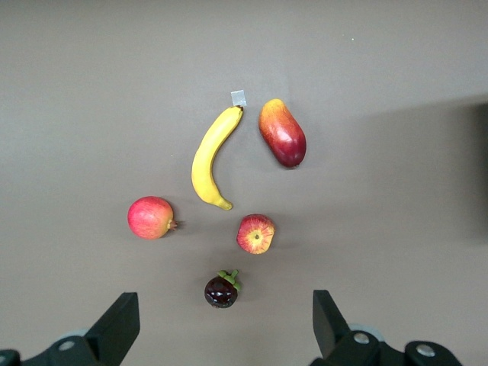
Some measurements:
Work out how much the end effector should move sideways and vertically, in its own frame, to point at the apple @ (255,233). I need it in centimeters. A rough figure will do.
To line the gripper up with the apple @ (255,233) in its own frame, it should move 3 cm to the right and 5 cm down.
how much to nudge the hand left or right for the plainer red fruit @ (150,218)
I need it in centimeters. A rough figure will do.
Something like 15 cm to the left.
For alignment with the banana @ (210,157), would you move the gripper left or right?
Going by the photo, left.
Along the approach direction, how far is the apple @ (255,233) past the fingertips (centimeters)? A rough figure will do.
34 cm ahead.
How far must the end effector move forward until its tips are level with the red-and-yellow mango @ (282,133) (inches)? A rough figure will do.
Close to 13 in.
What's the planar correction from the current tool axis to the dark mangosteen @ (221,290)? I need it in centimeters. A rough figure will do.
Go 4 cm to the left and 16 cm down.
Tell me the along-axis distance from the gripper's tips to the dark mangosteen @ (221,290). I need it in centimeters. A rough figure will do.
36 cm more.
